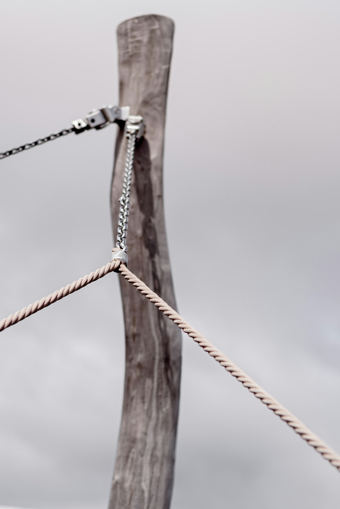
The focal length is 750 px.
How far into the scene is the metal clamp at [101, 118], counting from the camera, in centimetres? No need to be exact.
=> 178 centimetres
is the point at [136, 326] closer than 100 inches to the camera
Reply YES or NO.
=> YES
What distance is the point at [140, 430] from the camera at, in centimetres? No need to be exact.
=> 175 centimetres
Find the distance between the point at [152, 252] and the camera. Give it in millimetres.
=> 1787 millimetres
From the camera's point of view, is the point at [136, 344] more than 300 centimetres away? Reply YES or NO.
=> NO
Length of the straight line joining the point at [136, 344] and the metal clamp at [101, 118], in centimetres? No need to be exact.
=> 55 centimetres
